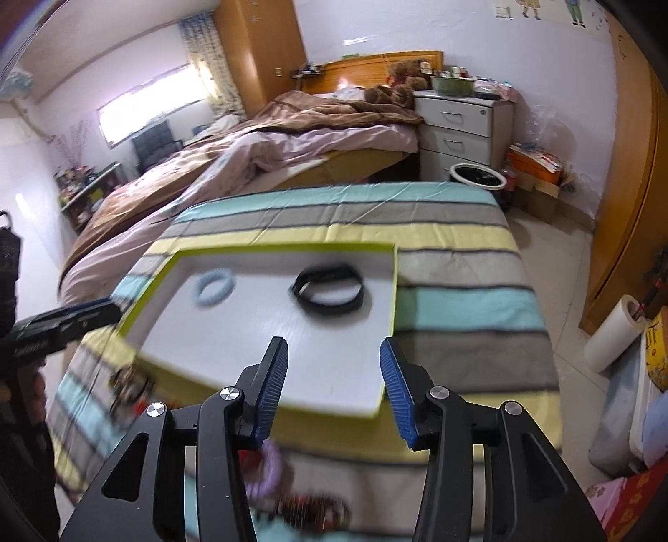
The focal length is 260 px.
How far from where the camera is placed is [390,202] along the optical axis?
33.5 cm

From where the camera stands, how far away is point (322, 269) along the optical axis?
24.1cm

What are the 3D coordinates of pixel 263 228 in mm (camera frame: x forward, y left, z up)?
(352, 98, 73)

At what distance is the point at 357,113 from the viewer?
112.0 centimetres

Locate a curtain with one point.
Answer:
(209, 63)

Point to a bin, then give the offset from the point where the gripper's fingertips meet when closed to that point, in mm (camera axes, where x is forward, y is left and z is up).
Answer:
[478,177], offset (800, -640, 484)

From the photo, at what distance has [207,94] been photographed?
2.032 metres

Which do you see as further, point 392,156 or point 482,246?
point 392,156

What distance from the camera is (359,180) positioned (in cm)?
106.2

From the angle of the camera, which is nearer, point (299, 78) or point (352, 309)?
point (352, 309)

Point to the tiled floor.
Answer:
(555,259)

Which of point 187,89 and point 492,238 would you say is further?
point 187,89

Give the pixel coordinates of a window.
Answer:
(142, 109)

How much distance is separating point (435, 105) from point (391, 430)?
124.0cm

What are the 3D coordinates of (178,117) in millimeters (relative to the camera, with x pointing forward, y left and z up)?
(2008, 1679, 1770)

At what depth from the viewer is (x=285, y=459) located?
14.2cm

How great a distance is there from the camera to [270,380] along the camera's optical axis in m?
0.089

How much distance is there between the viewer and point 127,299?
0.297 m

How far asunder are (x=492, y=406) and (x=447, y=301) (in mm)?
100

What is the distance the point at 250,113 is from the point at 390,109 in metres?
1.880

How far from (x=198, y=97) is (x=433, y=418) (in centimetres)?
325.4
